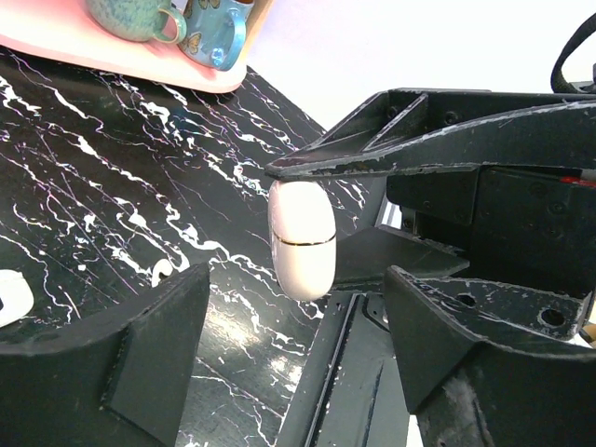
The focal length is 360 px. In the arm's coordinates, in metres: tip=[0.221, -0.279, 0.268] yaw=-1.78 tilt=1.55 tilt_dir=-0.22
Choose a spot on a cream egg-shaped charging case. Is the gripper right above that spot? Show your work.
Cream egg-shaped charging case: at (301, 209)
Where the gripper would land: (294, 274)
Error right in the image: about -0.016 m
Error up in the image: about 0.004 m
Image right, in the arm's axes = (cos(yaw), sin(yaw)) = (cos(-1.78), sin(-1.78)) = (-0.208, -0.978)
Image up, in the arm's axes = (-sin(yaw), cos(yaw)) = (0.978, -0.208)
Move = error right * image right + error up * image up = -0.016 * (-0.208, -0.978) + 0.004 * (0.978, -0.208) = (0.007, 0.015) m
Target = tip + move = (0.221, -0.279) + (0.007, 0.015) = (0.228, -0.264) m
Length of the move = sqrt(0.007^2 + 0.015^2) = 0.017 m
Lined up (within 0.02 m)? 0.017 < 0.02, so yes
